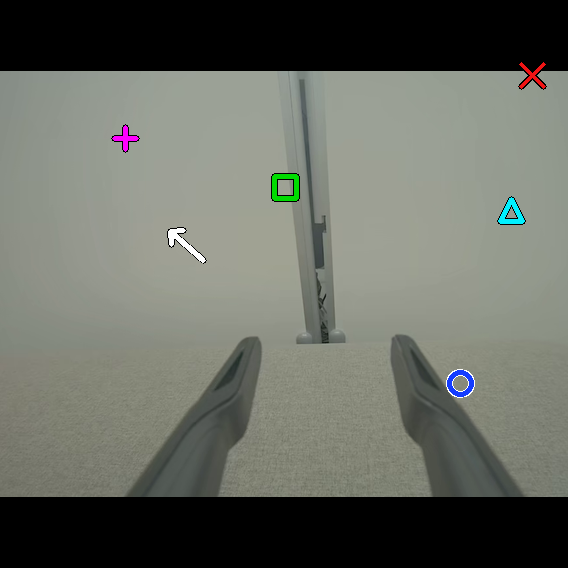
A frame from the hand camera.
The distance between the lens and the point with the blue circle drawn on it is 0.316 m.
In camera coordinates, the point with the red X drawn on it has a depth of 0.534 m.
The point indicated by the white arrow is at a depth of 0.721 m.
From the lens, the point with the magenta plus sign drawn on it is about 0.678 m away.
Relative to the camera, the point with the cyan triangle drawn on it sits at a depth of 0.602 m.
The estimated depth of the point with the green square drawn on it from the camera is 0.665 m.
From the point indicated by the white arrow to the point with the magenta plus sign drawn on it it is 0.188 m.
